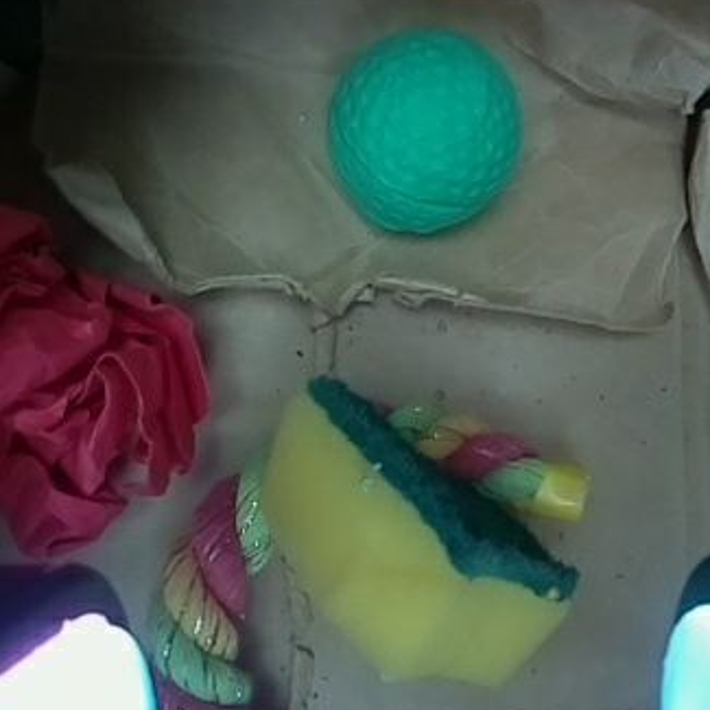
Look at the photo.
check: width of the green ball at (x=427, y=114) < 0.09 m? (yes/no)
Yes

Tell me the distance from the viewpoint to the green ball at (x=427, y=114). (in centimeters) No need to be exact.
Estimated at 14 cm.

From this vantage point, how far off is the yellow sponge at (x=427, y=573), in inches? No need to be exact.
Approximately 4 in.

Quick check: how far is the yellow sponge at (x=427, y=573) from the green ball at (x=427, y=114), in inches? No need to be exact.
roughly 3 in

